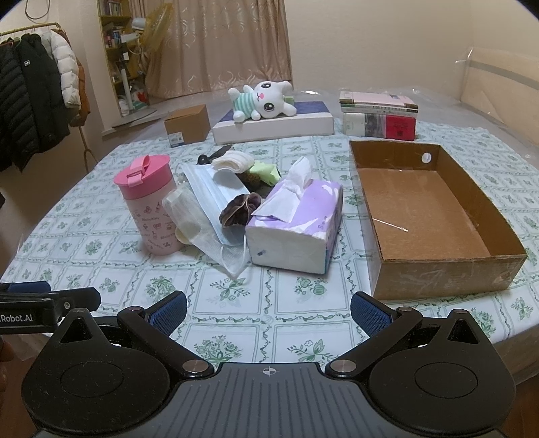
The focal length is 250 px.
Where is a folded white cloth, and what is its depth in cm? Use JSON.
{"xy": [232, 161], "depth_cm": 37.5}
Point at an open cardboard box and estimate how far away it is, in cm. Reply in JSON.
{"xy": [448, 270], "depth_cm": 21.6}
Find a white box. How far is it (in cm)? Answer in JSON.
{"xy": [272, 129], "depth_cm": 68.1}
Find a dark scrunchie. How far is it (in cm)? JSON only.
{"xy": [239, 208], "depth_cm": 31.3}
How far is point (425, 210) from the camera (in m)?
0.37
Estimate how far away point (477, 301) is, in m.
0.23
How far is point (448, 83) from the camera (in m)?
1.16
